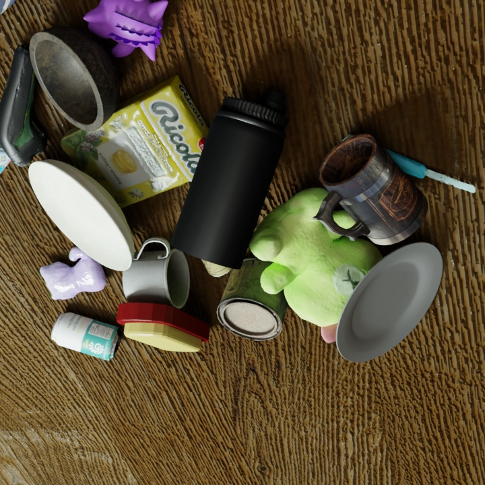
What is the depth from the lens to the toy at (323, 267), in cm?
77.3
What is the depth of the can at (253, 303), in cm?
83.9
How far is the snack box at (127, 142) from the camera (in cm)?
76.7
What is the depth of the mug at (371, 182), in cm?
69.8
